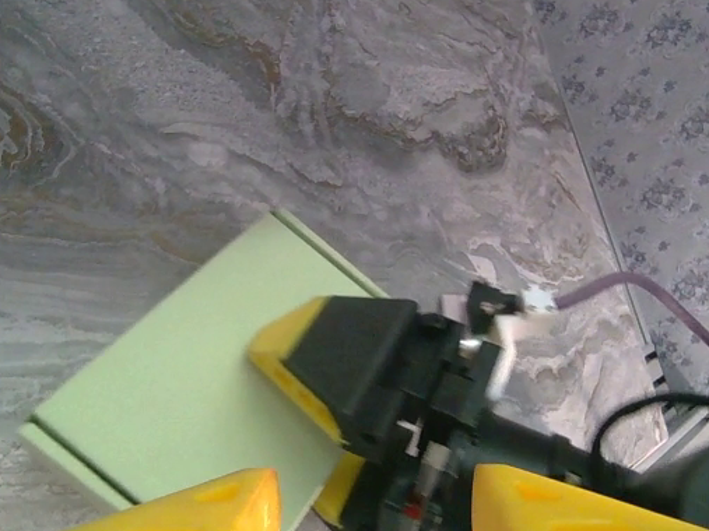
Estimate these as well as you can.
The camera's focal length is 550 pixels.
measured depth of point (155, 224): 28 centimeters
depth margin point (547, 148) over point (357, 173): 18 centimeters
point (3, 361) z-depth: 23 centimeters
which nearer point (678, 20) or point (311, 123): point (311, 123)
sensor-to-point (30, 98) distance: 26 centimeters
